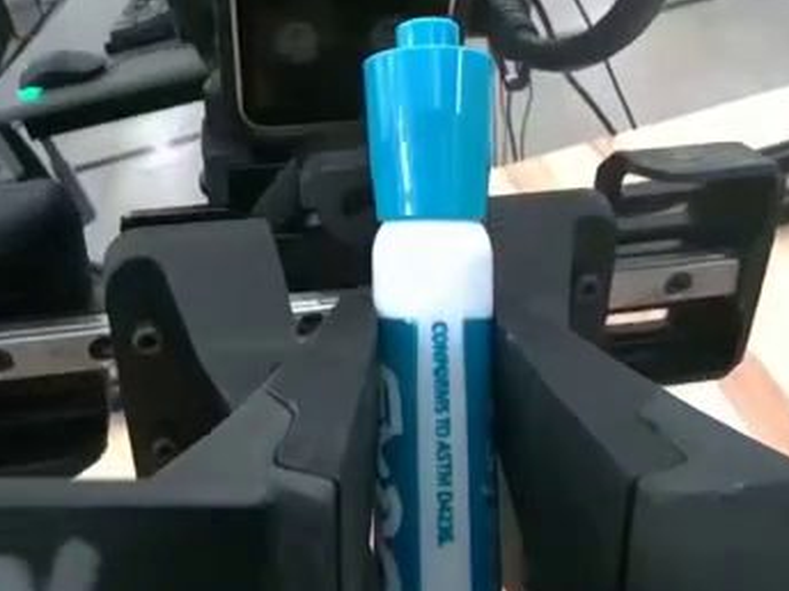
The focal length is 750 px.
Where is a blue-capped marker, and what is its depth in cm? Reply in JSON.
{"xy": [427, 81], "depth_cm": 9.2}
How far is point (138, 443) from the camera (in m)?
0.138
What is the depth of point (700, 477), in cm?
5.7
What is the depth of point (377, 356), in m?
0.090
